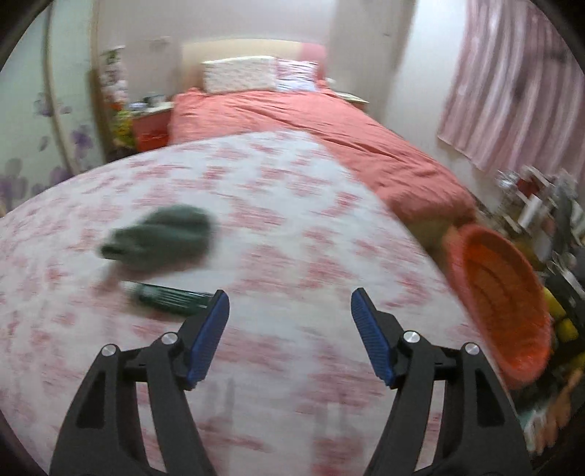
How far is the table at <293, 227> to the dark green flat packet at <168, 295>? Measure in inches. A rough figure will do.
5 in
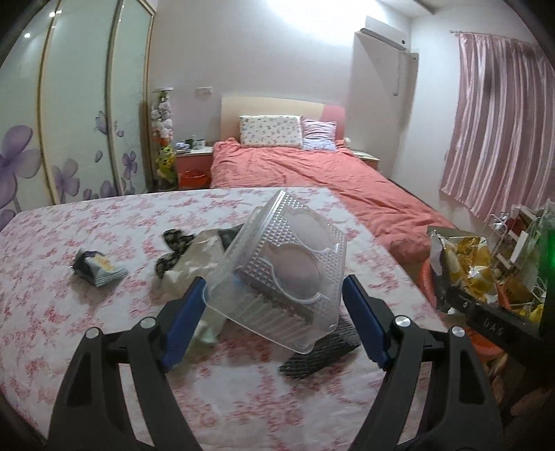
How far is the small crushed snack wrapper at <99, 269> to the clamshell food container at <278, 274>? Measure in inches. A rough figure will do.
10 in
